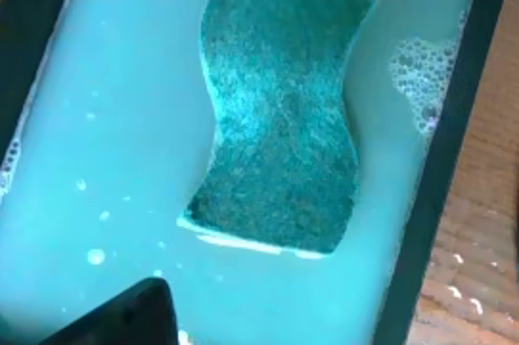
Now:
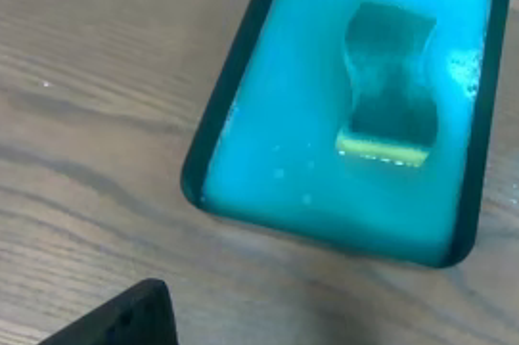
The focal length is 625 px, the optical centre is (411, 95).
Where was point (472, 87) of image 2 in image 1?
[429, 111]
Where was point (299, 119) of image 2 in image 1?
[129, 166]
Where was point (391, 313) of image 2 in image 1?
out of view
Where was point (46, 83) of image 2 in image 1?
out of view
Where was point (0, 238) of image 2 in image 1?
out of view
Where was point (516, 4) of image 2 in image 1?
out of view
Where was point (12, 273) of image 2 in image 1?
out of view
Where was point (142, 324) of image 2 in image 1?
on the gripper
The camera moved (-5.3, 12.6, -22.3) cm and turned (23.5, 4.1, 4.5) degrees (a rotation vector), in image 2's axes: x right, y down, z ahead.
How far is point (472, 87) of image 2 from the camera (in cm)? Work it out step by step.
Same point in image 1: (429, 111)
Lens distortion: small
Corrected for the turn = (429, 111) rotated by (-23.5, -4.1, -4.5) degrees = (395, 386)
Parallax in y = 386 − 87 = 299 px
Pixels from centre = 386 − 95 = 291 px
Depth = (focal length × move down − pixels from centre × move ahead) ÷ parallax = (625 × 12.6 − 291 × (-22.3)) ÷ 299 = (7875 − (-6489.3)) ÷ 299 = 14364.3 ÷ 299 = 48.0 cm
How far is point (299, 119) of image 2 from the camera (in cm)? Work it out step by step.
Same point in image 1: (129, 166)
Lens distortion: small
Corrected for the turn = (129, 166) rotated by (-23.5, -4.1, -4.5) degrees = (41, 495)
Parallax in y = 495 − 119 = 376 px
Pixels from centre = 495 − 95 = 400 px
Depth = (focal length × move down − pixels from centre × move ahead) ÷ parallax = (625 × 12.6 − 400 × (-22.3)) ÷ 376 = (7875 − (-8920)) ÷ 376 = 16795 ÷ 376 = 44.7 cm
